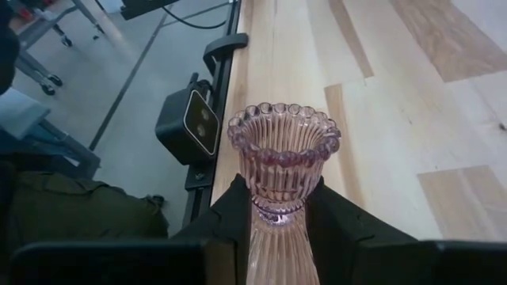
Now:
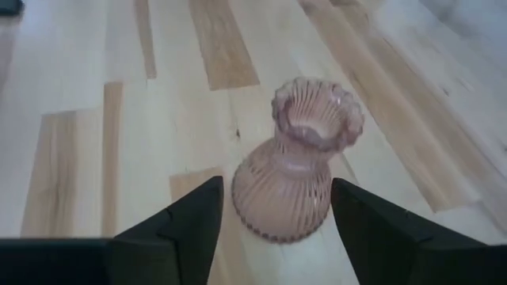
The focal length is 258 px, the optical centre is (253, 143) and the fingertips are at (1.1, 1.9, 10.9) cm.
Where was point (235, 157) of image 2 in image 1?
[504, 155]
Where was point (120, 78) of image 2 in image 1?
[337, 81]
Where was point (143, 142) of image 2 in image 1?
[377, 140]
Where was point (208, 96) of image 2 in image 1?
[444, 89]
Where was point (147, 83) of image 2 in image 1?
[366, 82]
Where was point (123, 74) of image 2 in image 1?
[339, 77]
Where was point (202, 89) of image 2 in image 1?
[433, 82]
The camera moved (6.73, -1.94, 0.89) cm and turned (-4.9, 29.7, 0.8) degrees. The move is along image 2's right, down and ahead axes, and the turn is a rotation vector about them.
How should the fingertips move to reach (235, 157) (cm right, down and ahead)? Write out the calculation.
Match in image 1: (504, 155)
Lens distortion: small
Without the rotation = (504, 155) rotated by (4.9, -29.7, -0.8) degrees = (320, 130)
Shift in x = 320 - 235 = 85 px
Pixels from centre = 320 - 253 = 67 px
Depth = (focal length × move right - pixels from centre × move ahead) / shift = (258 × 6.73 - 67 × 0.89) / 85 = (1736.34 - 59.63) / 85 = 1676.71 / 85 = 19.7 cm
Right of the camera = (x - centre x) × depth / focal length = (235 - 253) × 19.7 / 258 = -1.4 cm
Down from the camera = (y - centre y) × depth / focal length = (157 - 143) × 19.7 / 258 = 1.1 cm
Offset = (right, down, depth) - fingertips = (-1.4, 1.1, 19.7) - (1.1, 1.9, 10.9) = (-2.5, -0.8, 8.8) cm
Would closing now pinch that exact spot? no
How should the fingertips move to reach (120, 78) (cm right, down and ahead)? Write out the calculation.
Match in image 1: (337, 81)
Lens distortion: small
Without the rotation = (337, 81) rotated by (4.9, -29.7, -0.8) degrees = (199, 59)
Shift in x = 199 - 120 = 79 px
Pixels from centre = 199 - 253 = -54 px
Depth = (focal length × move right - pixels from centre × move ahead) / shift = (258 × 6.73 - (-54) × 0.89) / 79 = (1736.34 - (-48.06)) / 79 = 1784.4 / 79 = 22.6 cm
Right of the camera ≈ -11.8 cm
Down from the camera ≈ -5.7 cm
Offset = (right, down, depth) - fingertips = (-11.8, -5.7, 22.6) - (1.1, 1.9, 10.9) = (-12.9, -7.6, 11.7) cm
Would closing now pinch that exact spot? no
